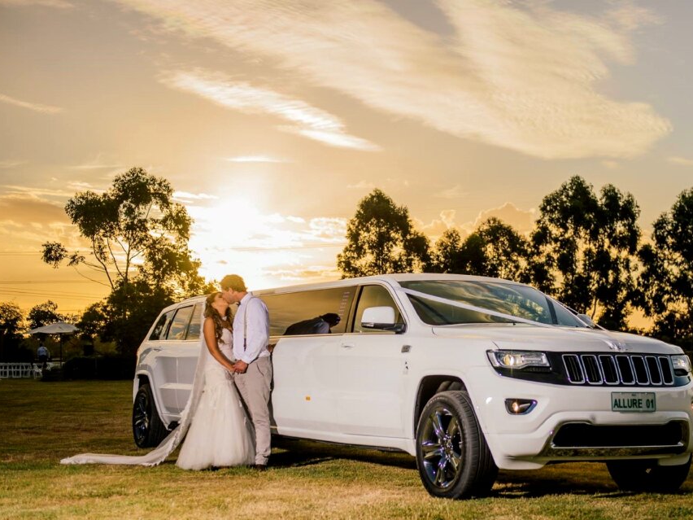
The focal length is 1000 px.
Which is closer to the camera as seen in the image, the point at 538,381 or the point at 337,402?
the point at 538,381

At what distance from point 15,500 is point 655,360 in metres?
5.72

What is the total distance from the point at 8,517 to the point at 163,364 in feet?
19.3

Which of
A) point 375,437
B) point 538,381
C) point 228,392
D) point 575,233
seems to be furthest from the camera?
point 575,233

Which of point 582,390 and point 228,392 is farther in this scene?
point 228,392

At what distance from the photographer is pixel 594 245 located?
76313 mm

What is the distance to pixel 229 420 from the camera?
11156 mm

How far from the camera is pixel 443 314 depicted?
368 inches

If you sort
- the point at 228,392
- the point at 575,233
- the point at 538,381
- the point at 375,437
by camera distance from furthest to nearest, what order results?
the point at 575,233 → the point at 228,392 → the point at 375,437 → the point at 538,381

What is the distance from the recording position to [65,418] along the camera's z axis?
20453 millimetres

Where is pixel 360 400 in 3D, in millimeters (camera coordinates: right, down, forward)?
(138, 1361, 9672)

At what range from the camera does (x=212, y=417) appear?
11.2 m

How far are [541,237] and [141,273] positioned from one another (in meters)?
31.7

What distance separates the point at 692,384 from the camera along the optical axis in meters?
8.79

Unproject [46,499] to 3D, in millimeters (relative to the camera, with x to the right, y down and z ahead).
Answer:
(-2667, 2128, 8898)

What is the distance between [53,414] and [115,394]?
9588 millimetres

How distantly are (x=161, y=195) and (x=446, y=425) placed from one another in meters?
56.0

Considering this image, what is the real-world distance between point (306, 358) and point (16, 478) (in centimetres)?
323

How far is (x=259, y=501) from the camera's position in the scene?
8586 millimetres

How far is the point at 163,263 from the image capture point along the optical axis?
6141 cm

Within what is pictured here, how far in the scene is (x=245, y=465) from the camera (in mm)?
11156

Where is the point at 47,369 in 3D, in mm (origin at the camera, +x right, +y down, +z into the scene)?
(-14373, 5241, 48094)
